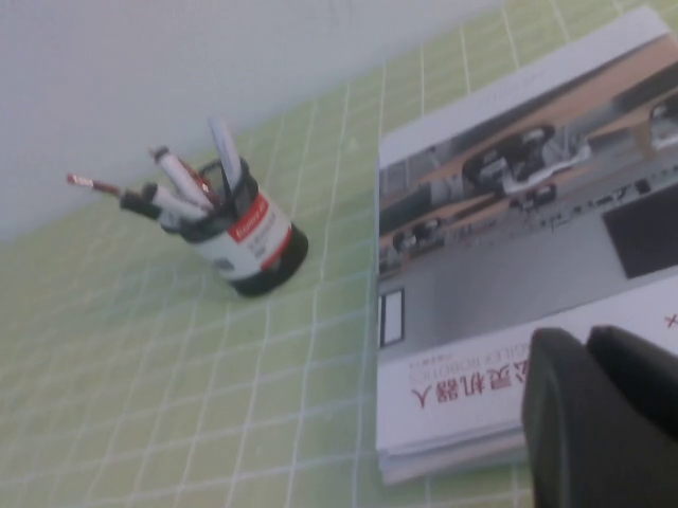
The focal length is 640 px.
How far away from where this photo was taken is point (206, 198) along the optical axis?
52.4 centimetres

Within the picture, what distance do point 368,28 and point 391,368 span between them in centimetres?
49.5

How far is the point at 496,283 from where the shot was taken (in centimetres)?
34.6

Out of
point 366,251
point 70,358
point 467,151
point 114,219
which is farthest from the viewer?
point 114,219

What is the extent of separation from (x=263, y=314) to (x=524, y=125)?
0.849 feet

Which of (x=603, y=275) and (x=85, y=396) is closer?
(x=603, y=275)

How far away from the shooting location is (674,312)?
0.28m

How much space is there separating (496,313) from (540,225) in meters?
0.06

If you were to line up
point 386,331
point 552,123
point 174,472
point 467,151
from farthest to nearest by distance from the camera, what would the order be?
1. point 174,472
2. point 467,151
3. point 552,123
4. point 386,331

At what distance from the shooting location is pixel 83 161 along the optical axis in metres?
0.90

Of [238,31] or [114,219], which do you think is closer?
[238,31]

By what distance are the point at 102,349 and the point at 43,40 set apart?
382 mm

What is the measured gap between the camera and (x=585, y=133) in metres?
0.38

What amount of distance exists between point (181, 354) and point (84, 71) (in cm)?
41.4

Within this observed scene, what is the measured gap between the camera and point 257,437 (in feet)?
1.48

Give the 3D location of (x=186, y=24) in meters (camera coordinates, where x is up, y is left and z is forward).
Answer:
(0.268, 0.162, 0.729)

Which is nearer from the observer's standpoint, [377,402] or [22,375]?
[377,402]

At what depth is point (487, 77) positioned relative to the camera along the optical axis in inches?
23.69

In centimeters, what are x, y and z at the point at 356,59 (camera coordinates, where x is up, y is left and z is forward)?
(23.7, -3.0, 75.4)

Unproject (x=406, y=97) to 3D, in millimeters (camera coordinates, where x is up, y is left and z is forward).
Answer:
(170, -78, 664)

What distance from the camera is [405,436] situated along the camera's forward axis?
31.3cm

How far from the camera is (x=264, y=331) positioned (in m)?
0.53

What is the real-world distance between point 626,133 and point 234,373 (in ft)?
1.07
